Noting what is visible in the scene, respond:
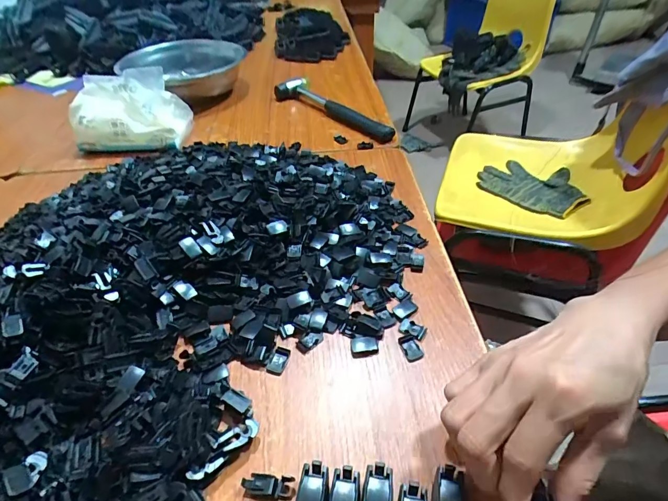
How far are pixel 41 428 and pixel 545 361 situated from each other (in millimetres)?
298

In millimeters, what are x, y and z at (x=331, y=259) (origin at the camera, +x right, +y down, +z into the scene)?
(-2, 8, 359)

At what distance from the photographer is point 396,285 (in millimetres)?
345

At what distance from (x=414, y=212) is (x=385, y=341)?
163 millimetres

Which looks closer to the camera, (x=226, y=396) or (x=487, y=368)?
(x=487, y=368)

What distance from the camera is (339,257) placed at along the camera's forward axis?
0.361 meters

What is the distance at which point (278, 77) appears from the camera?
72.3 centimetres

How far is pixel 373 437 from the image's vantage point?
259 millimetres

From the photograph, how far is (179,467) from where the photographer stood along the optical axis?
230 millimetres

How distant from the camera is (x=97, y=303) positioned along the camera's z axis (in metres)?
0.299

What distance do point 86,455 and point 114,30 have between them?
83.6cm

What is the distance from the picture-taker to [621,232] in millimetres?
635

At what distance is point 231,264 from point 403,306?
14.9cm

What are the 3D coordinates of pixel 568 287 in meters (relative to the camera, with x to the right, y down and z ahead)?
(0.412, 0.065, 0.705)

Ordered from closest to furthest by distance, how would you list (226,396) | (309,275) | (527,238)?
1. (226,396)
2. (309,275)
3. (527,238)

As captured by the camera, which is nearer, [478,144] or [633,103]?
[633,103]

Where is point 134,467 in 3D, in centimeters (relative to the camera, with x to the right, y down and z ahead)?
(-11.2, 12.2, 22.5)

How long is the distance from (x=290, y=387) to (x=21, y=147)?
0.543 m

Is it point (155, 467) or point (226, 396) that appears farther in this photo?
point (226, 396)

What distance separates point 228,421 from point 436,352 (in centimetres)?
15.5

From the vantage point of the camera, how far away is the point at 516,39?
76.48 inches

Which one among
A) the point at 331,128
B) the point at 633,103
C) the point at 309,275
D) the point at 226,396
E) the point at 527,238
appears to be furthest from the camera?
the point at 633,103

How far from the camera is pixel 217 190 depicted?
394 mm
